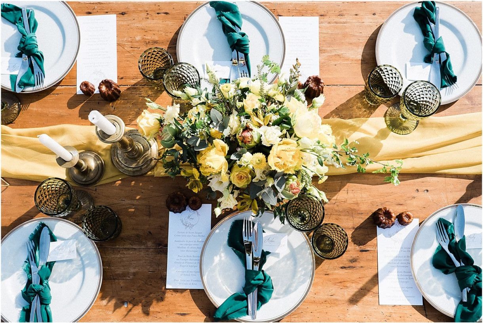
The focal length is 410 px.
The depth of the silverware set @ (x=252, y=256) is 938 mm.
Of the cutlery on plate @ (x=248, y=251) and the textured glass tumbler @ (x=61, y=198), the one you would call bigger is the cutlery on plate.
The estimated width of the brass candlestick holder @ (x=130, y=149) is 97 mm.
